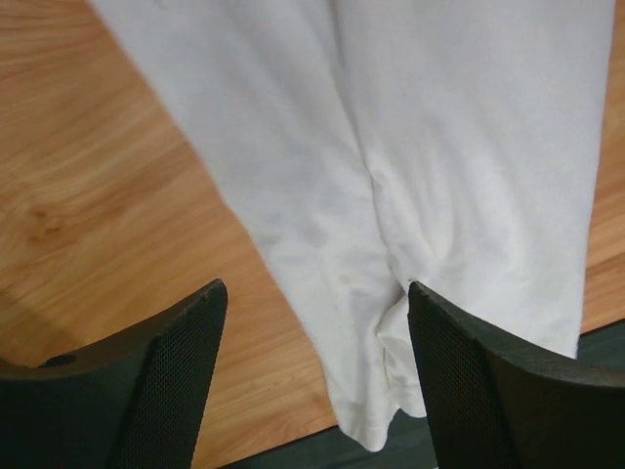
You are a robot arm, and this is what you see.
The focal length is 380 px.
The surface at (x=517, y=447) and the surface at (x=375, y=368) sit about 22.4 centimetres from each other.
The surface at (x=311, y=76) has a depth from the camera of 17.1 centimetres.
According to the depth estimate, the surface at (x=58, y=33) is 16.2 centimetres from the camera.
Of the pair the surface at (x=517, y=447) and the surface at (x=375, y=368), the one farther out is the surface at (x=375, y=368).
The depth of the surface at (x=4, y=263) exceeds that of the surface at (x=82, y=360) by 15.4 centimetres.
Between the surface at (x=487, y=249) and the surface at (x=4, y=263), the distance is 29.7 centimetres.
